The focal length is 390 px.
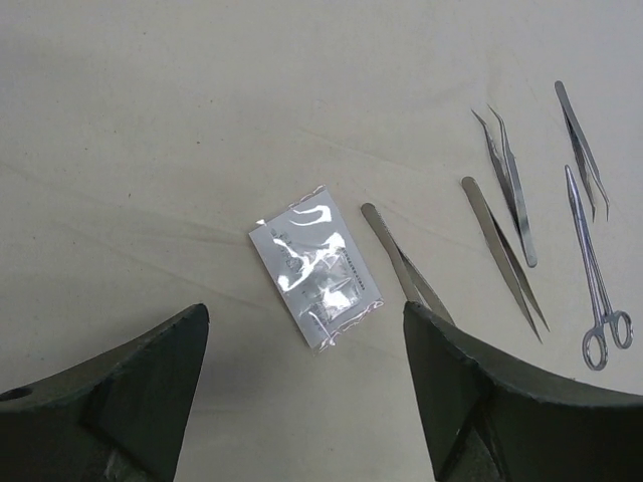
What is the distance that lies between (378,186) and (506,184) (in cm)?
10.9

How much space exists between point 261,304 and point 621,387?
0.31 metres

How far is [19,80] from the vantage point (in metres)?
0.14

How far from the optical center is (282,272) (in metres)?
0.18

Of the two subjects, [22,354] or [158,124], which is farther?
[158,124]

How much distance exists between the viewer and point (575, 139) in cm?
31.7

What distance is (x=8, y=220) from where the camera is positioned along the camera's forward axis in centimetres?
13.8

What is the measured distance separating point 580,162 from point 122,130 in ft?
1.09

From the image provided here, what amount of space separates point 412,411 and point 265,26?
0.705 feet

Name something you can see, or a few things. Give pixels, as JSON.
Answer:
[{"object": "clear shiny packet", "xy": [316, 266]}]

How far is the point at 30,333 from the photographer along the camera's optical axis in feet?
0.45

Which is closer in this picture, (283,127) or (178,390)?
(178,390)

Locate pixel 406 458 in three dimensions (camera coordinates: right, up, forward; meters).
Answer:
(0.042, -0.114, 0.208)

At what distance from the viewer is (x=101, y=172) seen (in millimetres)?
154

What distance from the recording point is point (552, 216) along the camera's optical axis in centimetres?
29.1

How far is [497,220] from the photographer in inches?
10.29

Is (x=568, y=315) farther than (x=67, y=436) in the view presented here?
Yes

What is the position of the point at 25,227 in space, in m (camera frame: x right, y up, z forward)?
(-0.110, 0.006, 0.140)
